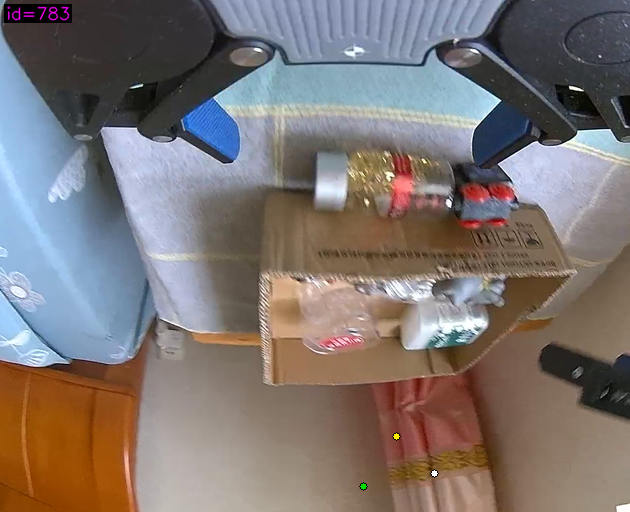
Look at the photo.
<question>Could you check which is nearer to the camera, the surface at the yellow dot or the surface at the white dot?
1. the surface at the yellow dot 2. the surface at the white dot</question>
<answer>2. the surface at the white dot</answer>
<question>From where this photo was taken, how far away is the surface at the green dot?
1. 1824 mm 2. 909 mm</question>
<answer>2. 909 mm</answer>
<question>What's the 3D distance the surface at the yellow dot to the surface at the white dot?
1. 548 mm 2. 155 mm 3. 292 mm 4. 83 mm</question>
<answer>2. 155 mm</answer>
